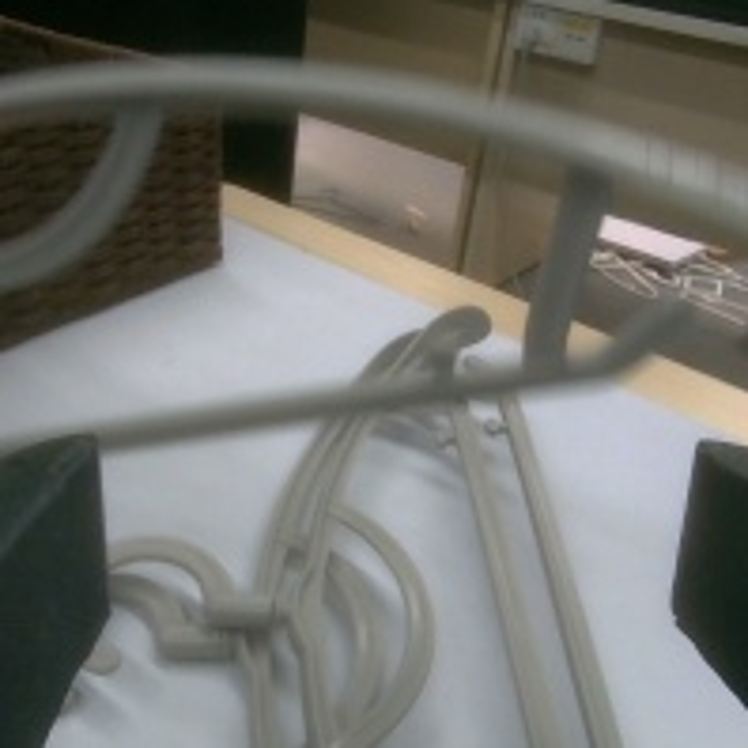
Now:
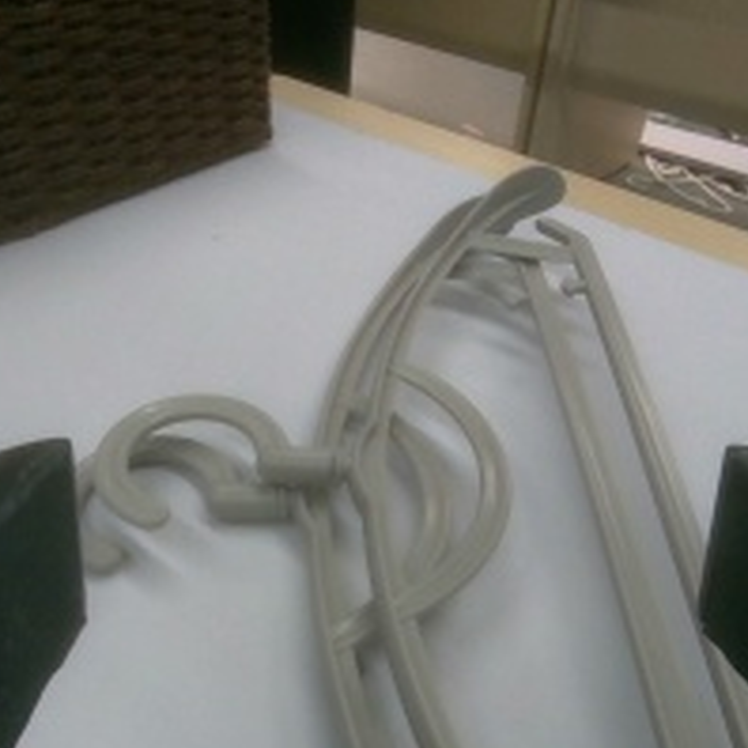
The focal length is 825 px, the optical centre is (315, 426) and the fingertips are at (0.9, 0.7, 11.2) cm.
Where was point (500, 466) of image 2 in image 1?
[425, 607]
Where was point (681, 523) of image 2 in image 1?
[584, 663]
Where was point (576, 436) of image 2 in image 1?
[493, 569]
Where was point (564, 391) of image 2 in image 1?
[484, 525]
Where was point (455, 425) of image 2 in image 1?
[384, 564]
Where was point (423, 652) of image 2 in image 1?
out of view
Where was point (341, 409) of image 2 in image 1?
[282, 546]
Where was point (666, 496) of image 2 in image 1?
[571, 634]
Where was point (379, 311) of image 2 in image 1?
[319, 445]
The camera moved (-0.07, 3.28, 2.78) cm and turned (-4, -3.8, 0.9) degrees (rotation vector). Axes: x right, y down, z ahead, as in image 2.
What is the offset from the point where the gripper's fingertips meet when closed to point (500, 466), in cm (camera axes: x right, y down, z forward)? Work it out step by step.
Match in image 1: (425, 607)
Lens distortion: small
Corrected for the turn = (425, 607) rotated by (4, 3.8, -0.9) degrees = (482, 547)
Disparity in y = 547 - 466 = 81 px
Pixels from centre = 547 - 426 = 121 px
Depth = (focal length × move down - pixels from centre × move ahead) / disparity = (825 × 3.28 - 121 × 2.78) / 81 = (2706 - 336.38) / 81 = 2369.62 / 81 = 29.3 cm
Right of the camera = (x - centre x) × depth / focal length = (500 - 315) × 29.3 / 825 = 6.6 cm
Down from the camera = (y - centre y) × depth / focal length = (466 - 426) × 29.3 / 825 = 1.4 cm
From the fingertips = (right, down, depth) - fingertips = (6.6, 1.4, 29.3) - (0.9, 0.7, 11.2) = (5.7, 0.7, 18.1) cm
Between the fingers? no
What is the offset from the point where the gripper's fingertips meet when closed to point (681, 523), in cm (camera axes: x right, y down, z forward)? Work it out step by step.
Match in image 1: (584, 663)
Lens distortion: small
Corrected for the turn = (584, 663) rotated by (4, 3.8, -0.9) degrees = (644, 602)
Disparity in y = 602 - 523 = 79 px
Pixels from centre = 602 - 426 = 176 px
Depth = (focal length × move down - pixels from centre × move ahead) / disparity = (825 × 3.28 - 176 × 2.78) / 79 = (2706 - 489.28) / 79 = 2216.72 / 79 = 28.1 cm
Right of the camera = (x - centre x) × depth / focal length = (681 - 315) × 28.1 / 825 = 12.5 cm
Down from the camera = (y - centre y) × depth / focal length = (523 - 426) × 28.1 / 825 = 3.3 cm
From the fingertips = (right, down, depth) - fingertips = (12.5, 3.3, 28.1) - (0.9, 0.7, 11.2) = (11.6, 2.6, 16.9) cm
Between the fingers? no
